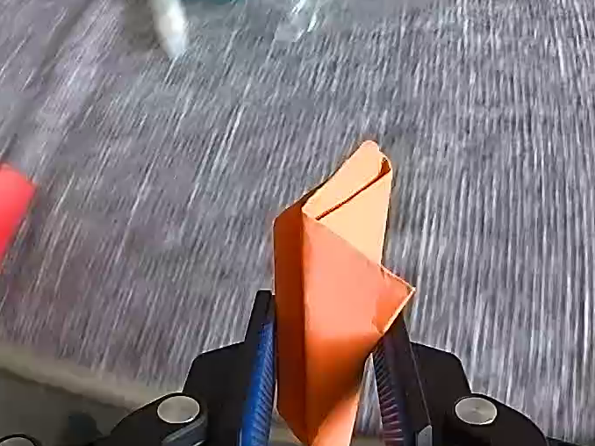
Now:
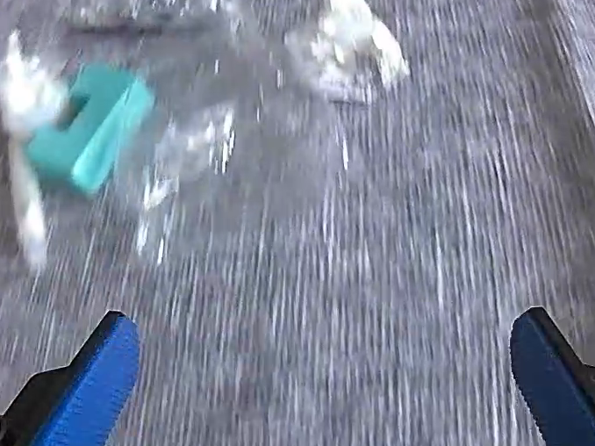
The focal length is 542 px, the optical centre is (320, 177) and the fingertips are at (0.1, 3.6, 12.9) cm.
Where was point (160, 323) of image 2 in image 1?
[304, 86]
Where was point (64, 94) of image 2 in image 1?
out of view
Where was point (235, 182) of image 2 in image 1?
out of view
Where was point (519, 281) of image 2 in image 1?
out of view
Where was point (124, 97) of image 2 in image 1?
out of view
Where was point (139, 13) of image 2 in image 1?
out of view
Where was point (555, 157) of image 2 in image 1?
out of view
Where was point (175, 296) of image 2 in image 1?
[320, 65]
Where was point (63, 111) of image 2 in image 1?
out of view
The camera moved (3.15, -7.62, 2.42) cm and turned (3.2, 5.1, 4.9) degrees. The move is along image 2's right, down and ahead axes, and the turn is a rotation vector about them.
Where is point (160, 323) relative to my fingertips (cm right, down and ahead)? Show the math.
Same point in image 1: (304, 86)
Lens distortion: noticeable, but triangulation still works here
Corrected for the turn = (304, 86) rotated by (-3.2, -5.1, -4.9) degrees = (249, 120)
Disparity in y = 120 - 323 = -203 px
Pixels from centre = 120 - 177 = -57 px
Depth = (focal length * move down - pixels from centre * move ahead) / disparity = (542 * (-7.62) - (-57) * 2.42) / (-203) = (-4130.04 - (-137.94)) / (-203) = -3992.1 / (-203) = 19.7 cm
Right of the camera: about -6.2 cm
Down from the camera: about 5.6 cm
From the fingertips = (right, down, depth) - fingertips = (-6.2, 5.6, 19.7) - (0.1, 3.6, 12.9) = (-6.3, 2.0, 6.8) cm
Is that point where the fingertips would close? no
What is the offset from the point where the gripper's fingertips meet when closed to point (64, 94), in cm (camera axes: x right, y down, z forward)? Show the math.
Same point in image 1: out of view, so can't triangulate
Depth by eye: about 24.2 cm
Right of the camera: about -12.5 cm
Down from the camera: about -4.1 cm
From the fingertips = (right, down, depth) - fingertips = (-12.5, -4.1, 24.2) - (0.1, 3.6, 12.9) = (-12.6, -7.7, 11.3) cm
Is that point where the fingertips would close? no
